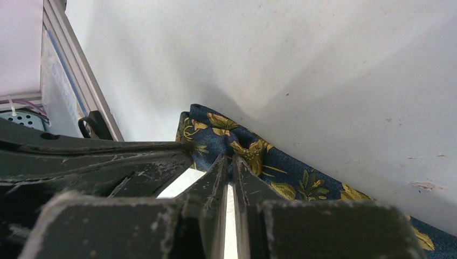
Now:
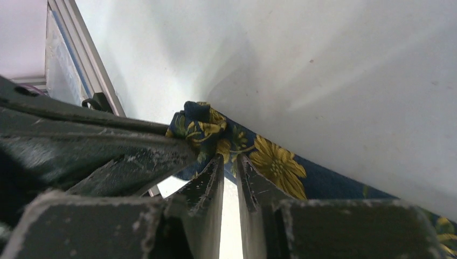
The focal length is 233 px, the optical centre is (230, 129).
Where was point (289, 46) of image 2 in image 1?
[270, 82]
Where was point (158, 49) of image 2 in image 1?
[150, 75]
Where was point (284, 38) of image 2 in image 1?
[265, 75]
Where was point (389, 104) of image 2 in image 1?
[357, 139]
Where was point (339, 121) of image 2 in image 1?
[316, 152]
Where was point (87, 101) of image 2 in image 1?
[83, 119]
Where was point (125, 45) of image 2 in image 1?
[119, 68]
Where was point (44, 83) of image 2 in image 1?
[39, 98]
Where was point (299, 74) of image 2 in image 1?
[280, 108]
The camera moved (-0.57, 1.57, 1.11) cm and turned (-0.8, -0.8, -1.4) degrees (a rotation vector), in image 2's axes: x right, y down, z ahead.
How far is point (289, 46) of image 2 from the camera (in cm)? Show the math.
In image 1: (270, 82)
Lens distortion: small
With the camera's turn undone = (270, 82) rotated by (0.8, 0.8, 1.4) degrees = (275, 80)
Shift in y = 80 − 46 = 34 px
Pixels from centre = 80 − 129 = -49 px
Depth = (focal length × move down − pixels from centre × move ahead) / shift = (233 × 1.57 − (-49) × 1.11) / 34 = (365.81 − (-54.39)) / 34 = 420.2 / 34 = 12.4 cm
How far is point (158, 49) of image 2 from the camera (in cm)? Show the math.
In image 1: (150, 75)
Lens distortion: small
With the camera's turn undone = (150, 75) rotated by (0.8, 0.8, 1.4) degrees = (155, 70)
Shift in y = 70 − 49 = 21 px
Pixels from centre = 70 − 129 = -59 px
Depth = (focal length × move down − pixels from centre × move ahead) / shift = (233 × 1.57 − (-59) × 1.11) / 21 = (365.81 − (-65.49)) / 21 = 431.3 / 21 = 20.5 cm
